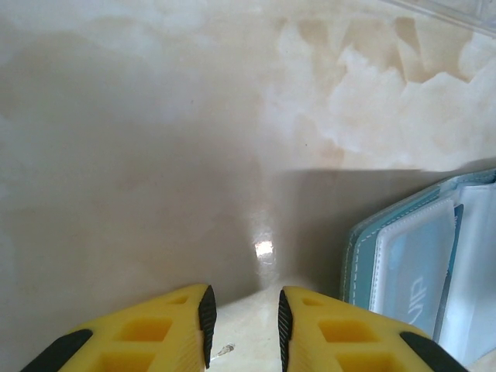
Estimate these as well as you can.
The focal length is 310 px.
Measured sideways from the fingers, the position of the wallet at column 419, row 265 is 6.1 cm to the right.
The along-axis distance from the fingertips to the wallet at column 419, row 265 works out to 1.4 cm.
